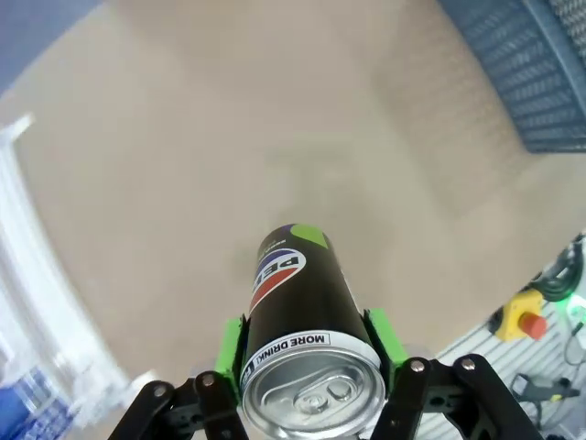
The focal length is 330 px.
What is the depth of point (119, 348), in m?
0.339
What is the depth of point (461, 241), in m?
0.343
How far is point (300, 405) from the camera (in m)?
0.111
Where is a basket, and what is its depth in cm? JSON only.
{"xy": [524, 48], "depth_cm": 23.7}
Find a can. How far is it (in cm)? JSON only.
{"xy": [312, 384], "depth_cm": 10.9}
